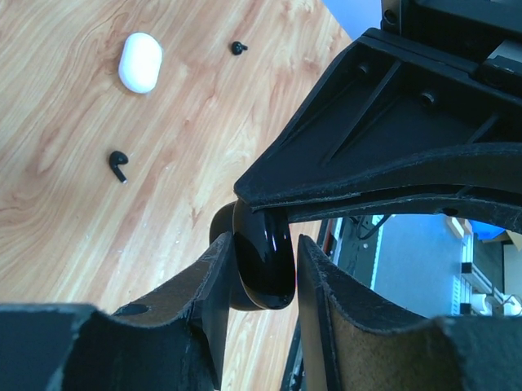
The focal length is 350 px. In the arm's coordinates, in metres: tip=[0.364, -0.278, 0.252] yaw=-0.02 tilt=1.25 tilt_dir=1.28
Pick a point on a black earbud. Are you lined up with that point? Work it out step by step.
Black earbud: pixel (118, 158)
Where the gripper would land, going straight down: (264, 240)
Error right in the image ≈ 0.000 m
Error up in the image ≈ 0.106 m
Image right, in the arm's axes = (cos(yaw), sin(yaw)) = (cos(-0.02), sin(-0.02)) = (1.000, -0.020)
Image up, in the arm's axes = (-sin(yaw), cos(yaw)) = (0.020, 1.000)
Move = error right × image right + error up × image up = 0.000 × (1.000, -0.020) + 0.106 × (0.020, 1.000) = (0.002, 0.106) m
New position = tip + move = (0.364, -0.278) + (0.002, 0.106) = (0.366, -0.172) m
Distance to move = √(0.002² + 0.106²) = 0.106 m
Lined up (within 0.02 m)? 0.106 ≥ 0.02, so no
